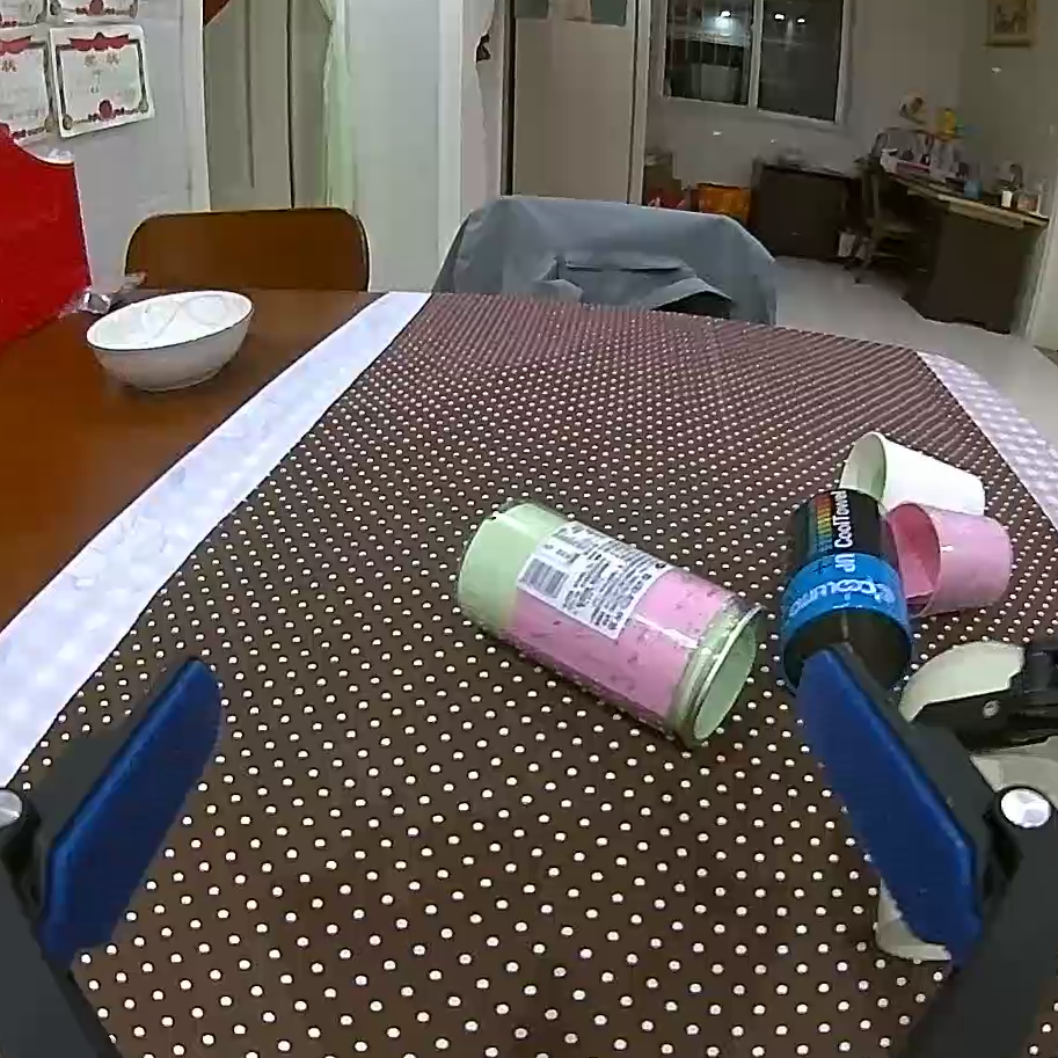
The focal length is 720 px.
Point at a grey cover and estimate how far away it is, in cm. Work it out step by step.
Location: (523, 247)
Edges: (455, 239), (775, 271)
Size in the image = √((775 − 455)² + (271 − 239)²) = 322 px
Physical size ≈ 48.6 cm
Depth = focal length × physical size ÷ size in the image = 720 × 48.6 ÷ 322 = 108.7 cm
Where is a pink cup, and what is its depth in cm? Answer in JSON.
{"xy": [954, 556], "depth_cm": 32.8}
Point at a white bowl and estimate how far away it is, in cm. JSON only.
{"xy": [143, 352], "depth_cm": 56.1}
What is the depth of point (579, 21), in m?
3.23
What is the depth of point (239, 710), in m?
0.30
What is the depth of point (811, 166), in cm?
439.6
